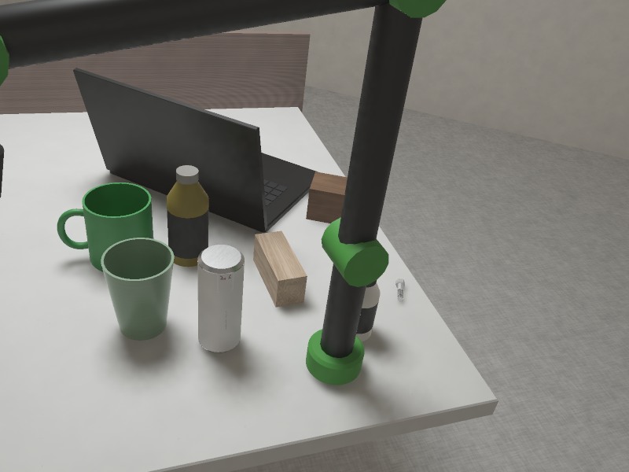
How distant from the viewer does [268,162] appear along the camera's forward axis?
3.663ft

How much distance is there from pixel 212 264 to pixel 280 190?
399 millimetres

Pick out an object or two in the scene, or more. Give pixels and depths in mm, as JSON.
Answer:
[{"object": "can", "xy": [220, 297], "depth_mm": 673}, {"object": "laptop", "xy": [194, 138], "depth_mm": 866}, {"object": "block", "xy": [279, 268], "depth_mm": 803}]

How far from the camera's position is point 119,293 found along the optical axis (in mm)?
679

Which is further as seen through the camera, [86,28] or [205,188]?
[205,188]

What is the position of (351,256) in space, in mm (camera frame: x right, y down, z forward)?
(37, 21, 595)

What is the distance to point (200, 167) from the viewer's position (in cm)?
90.8

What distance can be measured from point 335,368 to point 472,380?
0.605 feet

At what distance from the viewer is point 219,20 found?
1.395 ft

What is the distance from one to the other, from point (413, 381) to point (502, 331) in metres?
1.35

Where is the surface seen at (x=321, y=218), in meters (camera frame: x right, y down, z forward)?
(0.011, -0.030, 0.989)

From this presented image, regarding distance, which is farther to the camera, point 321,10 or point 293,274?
point 293,274

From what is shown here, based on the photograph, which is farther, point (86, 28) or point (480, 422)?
point (480, 422)

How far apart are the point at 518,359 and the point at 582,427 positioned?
273 mm

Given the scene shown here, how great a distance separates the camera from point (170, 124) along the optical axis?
2.859ft

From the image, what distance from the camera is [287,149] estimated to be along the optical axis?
1193mm

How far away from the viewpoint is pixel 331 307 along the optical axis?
66.3 centimetres

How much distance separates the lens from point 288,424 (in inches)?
25.85
